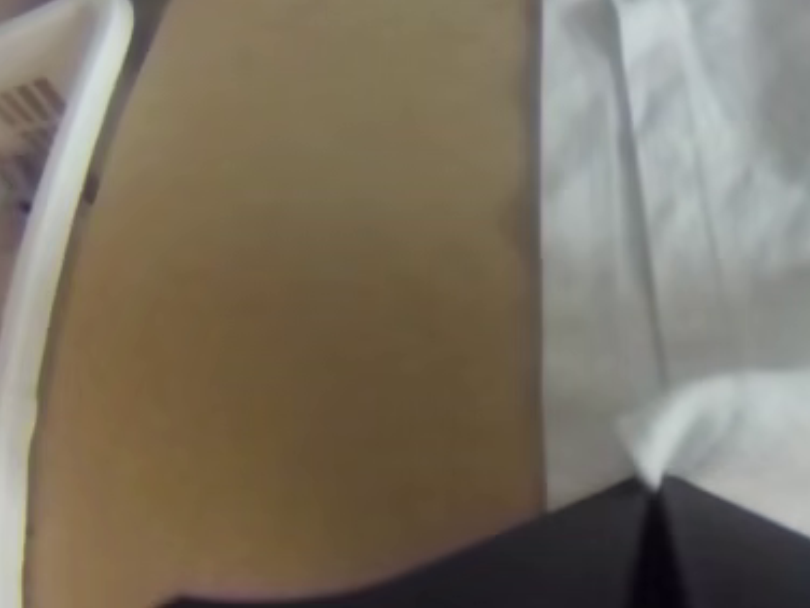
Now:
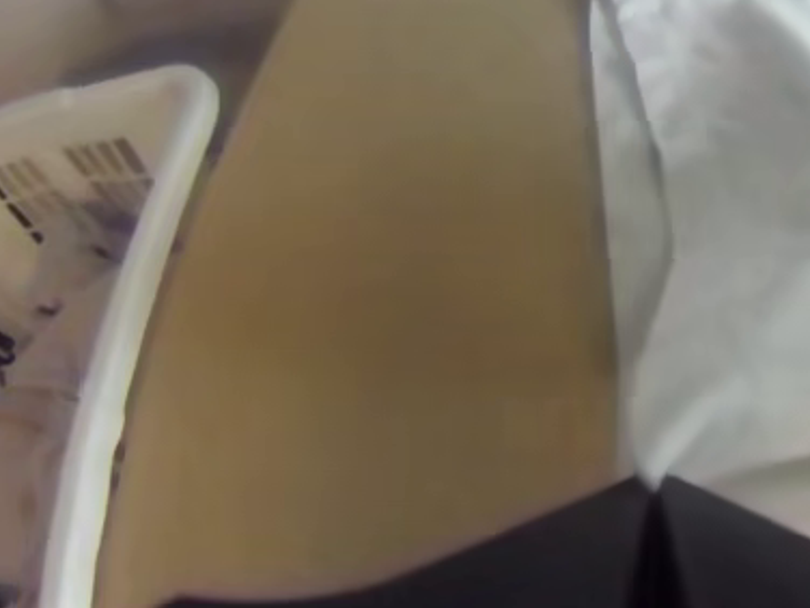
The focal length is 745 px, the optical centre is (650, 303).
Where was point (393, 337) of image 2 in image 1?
[324, 283]
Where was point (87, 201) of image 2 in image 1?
[18, 153]
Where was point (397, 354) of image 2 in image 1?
[329, 304]
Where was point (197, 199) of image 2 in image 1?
[107, 137]
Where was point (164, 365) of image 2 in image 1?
[76, 338]
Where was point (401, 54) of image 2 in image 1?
out of view
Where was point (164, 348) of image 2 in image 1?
[76, 317]
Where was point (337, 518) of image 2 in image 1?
[271, 514]
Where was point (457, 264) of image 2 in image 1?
[398, 184]
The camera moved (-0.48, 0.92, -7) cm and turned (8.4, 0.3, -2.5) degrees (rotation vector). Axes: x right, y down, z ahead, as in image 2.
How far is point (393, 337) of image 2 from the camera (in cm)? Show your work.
Same point in image 1: (324, 283)
Lens distortion: too large to triangulate
Depth by eye ≈ 32.2 cm
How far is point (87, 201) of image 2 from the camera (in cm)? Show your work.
Same point in image 1: (18, 153)
Lens distortion: too large to triangulate
Depth by eye ≈ 45.9 cm
